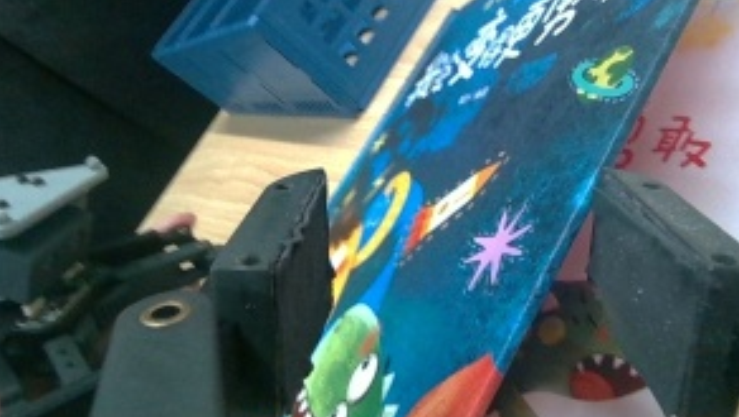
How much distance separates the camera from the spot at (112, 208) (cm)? Around 116.3 cm.
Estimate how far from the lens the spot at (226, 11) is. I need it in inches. Somewhere near 15.7 in.
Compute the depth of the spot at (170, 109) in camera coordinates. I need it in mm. 1202 mm or so.
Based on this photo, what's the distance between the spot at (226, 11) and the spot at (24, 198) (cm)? Roughly 21.4 cm in a straight line.
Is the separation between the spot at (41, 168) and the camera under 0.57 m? No.
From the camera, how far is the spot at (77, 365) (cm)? Estimated at 25.2 cm.
